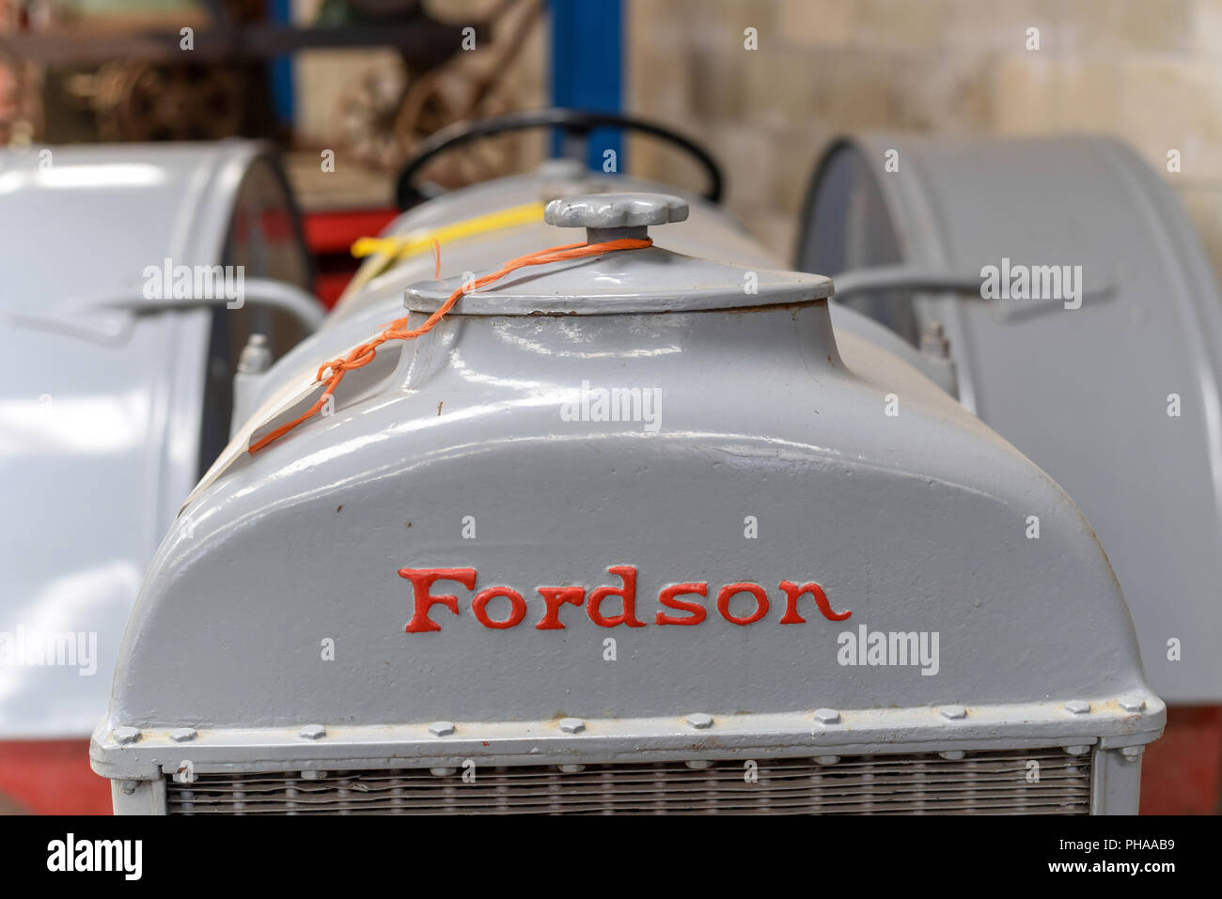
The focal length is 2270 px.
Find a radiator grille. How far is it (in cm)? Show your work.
Location: (673, 785)
Edge pixels: (167, 793), (1084, 778)
Apparent span = sqrt((1084 - 167)**2 + (793 - 778)**2) = 917 px
Real span ~ 44.9 cm
Distance = focal length * real span / apparent span = 2270 * 44.9 / 917 = 111.1 cm
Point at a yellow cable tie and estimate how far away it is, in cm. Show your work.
Location: (445, 232)
Edge pixels: (352, 255), (540, 210)
Apparent span = sqrt((540 - 352)**2 + (255 - 210)**2) = 193 px
Real span ~ 14.4 cm
Distance = focal length * real span / apparent span = 2270 * 14.4 / 193 = 169.4 cm
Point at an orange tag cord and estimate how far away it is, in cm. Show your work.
Location: (431, 321)
Edge pixels: (252, 446), (651, 240)
Apparent span = sqrt((651 - 252)**2 + (446 - 240)**2) = 449 px
Real span ~ 22.8 cm
Distance = focal length * real span / apparent span = 2270 * 22.8 / 449 = 115.3 cm
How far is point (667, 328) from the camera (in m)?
1.097
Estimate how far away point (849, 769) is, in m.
1.114
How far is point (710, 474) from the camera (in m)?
1.071
